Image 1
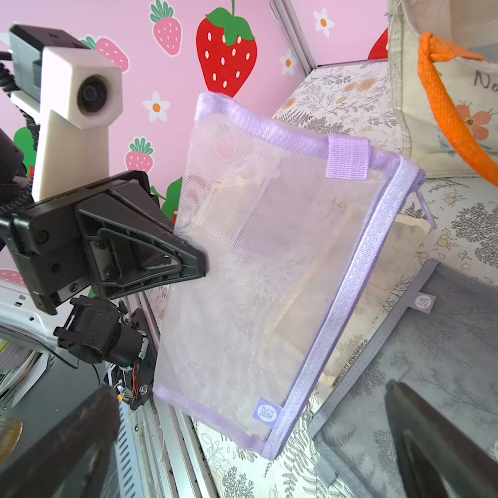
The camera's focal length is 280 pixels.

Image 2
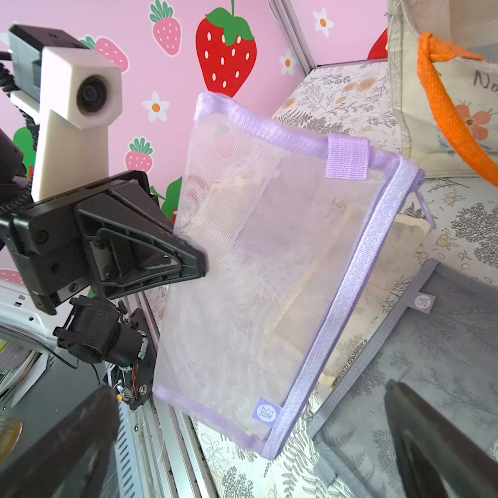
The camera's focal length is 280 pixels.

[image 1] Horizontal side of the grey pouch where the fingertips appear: left
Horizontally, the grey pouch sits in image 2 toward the right.
